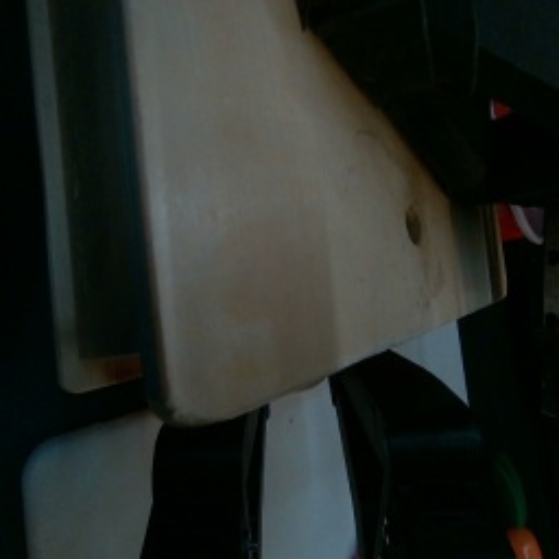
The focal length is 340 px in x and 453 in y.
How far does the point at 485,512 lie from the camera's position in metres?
0.07

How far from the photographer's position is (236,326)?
5.4 cm

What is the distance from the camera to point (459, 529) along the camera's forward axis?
68 millimetres

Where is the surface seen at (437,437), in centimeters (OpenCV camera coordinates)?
(3.4, 2.5, 7.4)

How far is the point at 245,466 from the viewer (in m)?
0.07

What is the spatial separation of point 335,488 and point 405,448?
144 mm

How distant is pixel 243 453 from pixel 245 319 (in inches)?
1.11

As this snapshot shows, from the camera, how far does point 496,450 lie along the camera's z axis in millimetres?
350

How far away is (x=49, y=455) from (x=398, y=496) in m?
0.12

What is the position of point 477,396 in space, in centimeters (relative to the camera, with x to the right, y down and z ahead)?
(19.4, 8.3, 33.5)

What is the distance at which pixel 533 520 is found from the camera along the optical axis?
39.0cm

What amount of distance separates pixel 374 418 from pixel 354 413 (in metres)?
0.02

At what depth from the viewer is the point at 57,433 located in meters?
0.12

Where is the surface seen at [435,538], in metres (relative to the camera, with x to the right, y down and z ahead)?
(0.031, 0.038, 0.067)

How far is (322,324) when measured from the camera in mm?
66

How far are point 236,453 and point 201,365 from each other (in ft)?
0.09

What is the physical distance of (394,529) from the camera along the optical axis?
0.279ft
